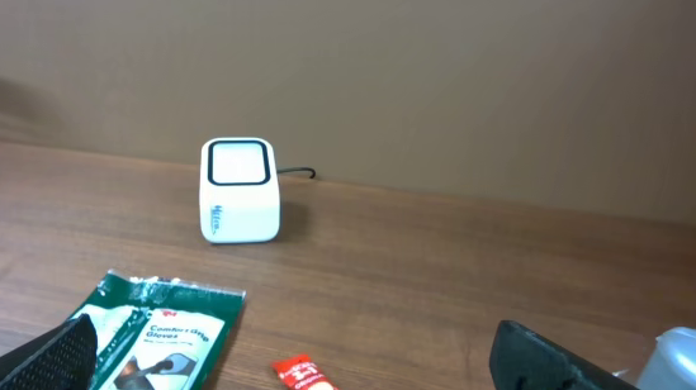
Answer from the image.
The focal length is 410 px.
> what's the camera-frame offset from the packet at [164, 318] to the white cube barcode scanner at [240, 200] (left/right, up/down, forward/back)?
[A] left 4.8 cm / up 9.3 cm / forward 11.4 cm
[B] right 4.8 cm / down 9.3 cm / forward 11.4 cm
[C] right 4.8 cm / up 9.3 cm / forward 11.4 cm
[D] left 4.8 cm / down 9.3 cm / forward 11.4 cm
[C]
> The white cube barcode scanner is the target. Does the red sachet need to go farther from the camera or closer to it to reach it? Pick one.
[A] farther
[B] closer
[A]
> In the photo, is the packet right or left of the red sachet?
[A] left
[B] right
[A]
> In this gripper camera view, is the white cube barcode scanner too wide to fit between fingers that open to 10 cm?
[A] No
[B] Yes
[A]
> Should the white cube barcode scanner go down or up in the frame in order to reach the red sachet?
[A] up
[B] down
[B]
